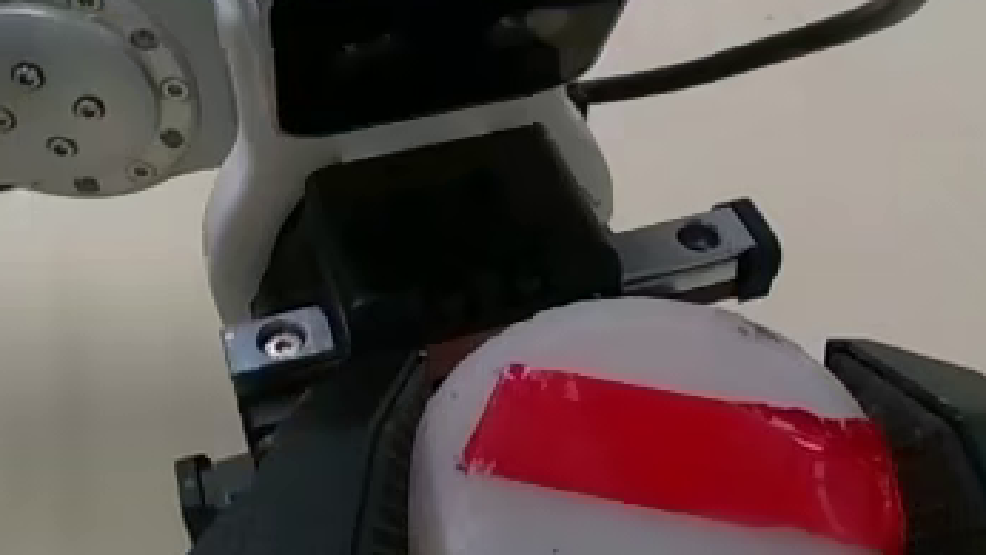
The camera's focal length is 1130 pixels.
Lengthwise, the red label strip near column 562, row 431 comes in at around 0.031 metres.
